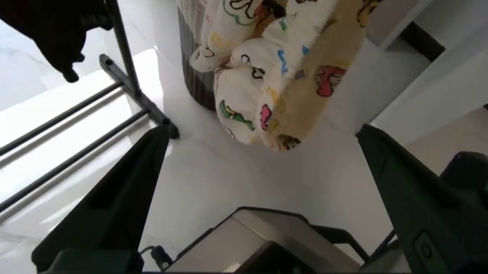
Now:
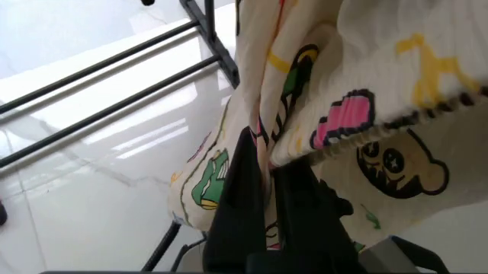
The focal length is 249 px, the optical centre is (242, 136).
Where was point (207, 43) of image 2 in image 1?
[134, 99]
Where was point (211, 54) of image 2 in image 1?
[140, 108]
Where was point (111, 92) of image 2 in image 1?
[44, 160]
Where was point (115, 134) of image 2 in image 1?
[54, 200]
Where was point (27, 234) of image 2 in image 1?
out of view
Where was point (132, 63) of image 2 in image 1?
[62, 128]
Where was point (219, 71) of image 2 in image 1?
[150, 121]
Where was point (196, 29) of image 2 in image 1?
[121, 88]
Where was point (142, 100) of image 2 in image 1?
[79, 162]
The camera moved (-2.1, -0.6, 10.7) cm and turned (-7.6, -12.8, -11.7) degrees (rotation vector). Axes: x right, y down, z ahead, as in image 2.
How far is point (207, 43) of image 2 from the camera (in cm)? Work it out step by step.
Match in image 1: (134, 99)
Lens distortion: small
Corrected for the turn = (134, 99) rotated by (7.6, 12.8, 11.7) degrees = (205, 53)
Parallax in y = 53 - 43 = 10 px
Pixels from centre = 53 - 136 = -83 px
Depth = (focal length * move down - pixels from centre * move ahead) / parallax = (249 * (-0.6) - (-83) * 10.7) / 10 = (-149.4 - (-888.1)) / 10 = 738.7 / 10 = 73.9 cm
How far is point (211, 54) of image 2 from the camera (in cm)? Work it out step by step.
Match in image 1: (140, 108)
Lens distortion: small
Corrected for the turn = (140, 108) rotated by (7.6, 12.8, 11.7) degrees = (209, 63)
Parallax in y = 63 - 54 = 9 px, too small to triangulate
Depth by eye ~ 73.6 cm
